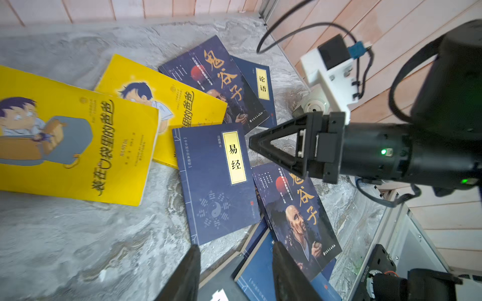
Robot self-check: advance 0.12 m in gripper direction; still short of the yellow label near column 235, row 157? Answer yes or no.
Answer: Yes
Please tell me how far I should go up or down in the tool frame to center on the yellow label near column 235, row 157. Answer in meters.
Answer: 0.063 down
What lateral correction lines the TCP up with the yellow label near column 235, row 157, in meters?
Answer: 0.003 left
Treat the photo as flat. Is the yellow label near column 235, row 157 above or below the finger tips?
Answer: Above
